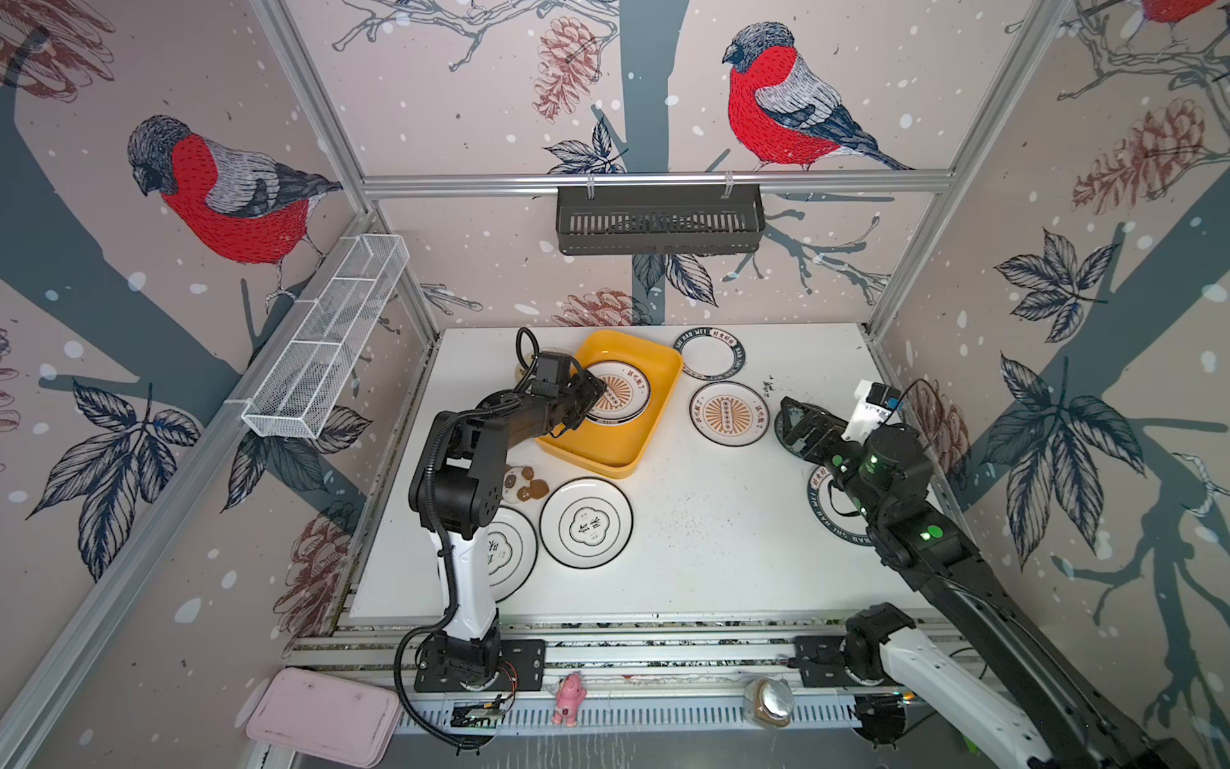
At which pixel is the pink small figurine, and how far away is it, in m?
(571, 690), 0.695 m
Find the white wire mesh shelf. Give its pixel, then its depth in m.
(313, 370), 0.745 m
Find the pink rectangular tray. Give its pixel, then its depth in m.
(336, 719), 0.681 m
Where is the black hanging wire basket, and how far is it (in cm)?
(664, 220), 106.4 cm
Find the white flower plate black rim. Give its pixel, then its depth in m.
(586, 521), 0.893 m
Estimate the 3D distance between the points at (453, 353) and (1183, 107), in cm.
131.5
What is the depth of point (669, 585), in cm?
82.5
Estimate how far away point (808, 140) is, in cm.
91.1
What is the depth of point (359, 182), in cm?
92.4
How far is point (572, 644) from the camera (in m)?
0.775
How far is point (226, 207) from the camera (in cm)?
66.7
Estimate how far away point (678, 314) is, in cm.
124.4
